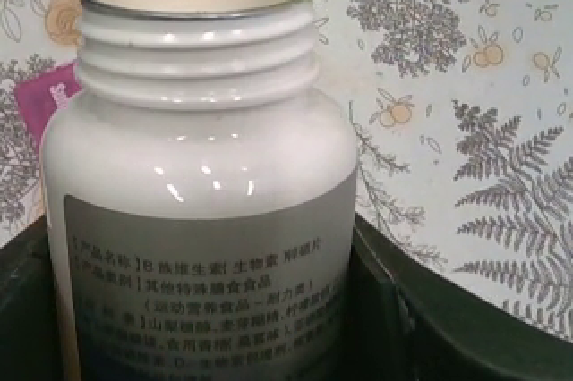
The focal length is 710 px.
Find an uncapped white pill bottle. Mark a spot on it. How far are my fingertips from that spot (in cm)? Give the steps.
Where the fingertips would meet: pixel (205, 221), depth ≈ 14.9 cm
Uncapped white pill bottle: pixel (197, 287), depth ≈ 9.5 cm
Forward = object depth - fingertip depth = 9.5 - 14.9 = -5.4 cm
Right of the fingertips ≈ -0.1 cm
Down from the fingertips ≈ 0.2 cm
Distance = √(forward² + right² + down²) = √((-5.4)² + (-0.1)² + 0.2²) = 5.4 cm
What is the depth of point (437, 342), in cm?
7.9
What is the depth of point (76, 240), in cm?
10.0
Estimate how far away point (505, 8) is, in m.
0.363
